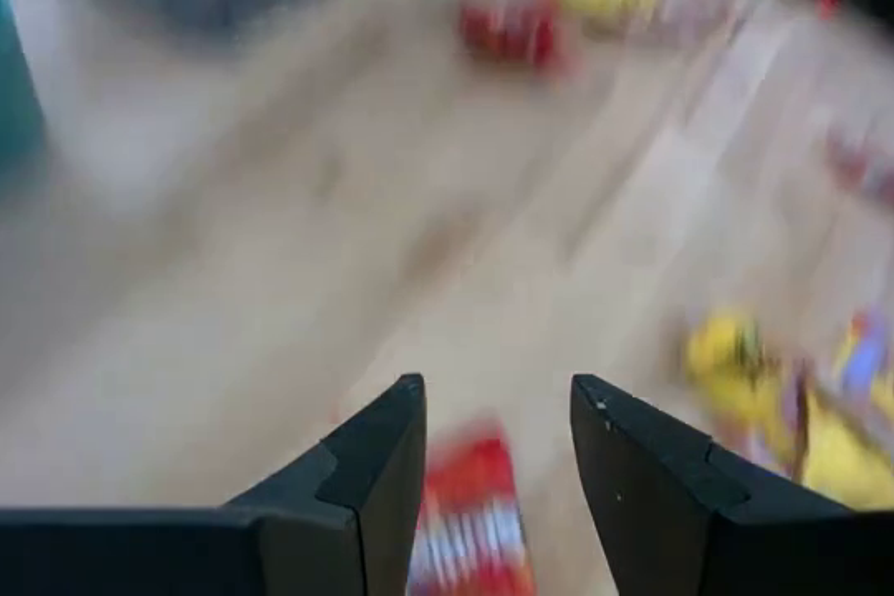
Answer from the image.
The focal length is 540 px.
**how much do we translate the arm in the plane normal to the approach direction to target the red packet at <472, 517>
(in inches)**
left: 0.1 inches, down: 3.7 inches

**how far in front of the tool tip is the red packet at <472, 517>, along the approach
(in inches)**
2.8 inches

